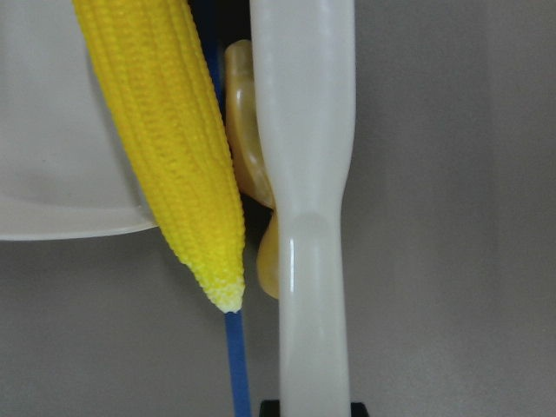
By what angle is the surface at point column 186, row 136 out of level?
18°
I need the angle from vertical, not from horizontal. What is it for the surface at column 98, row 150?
89°
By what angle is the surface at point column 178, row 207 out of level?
7°
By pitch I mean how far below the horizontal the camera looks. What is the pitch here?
84°
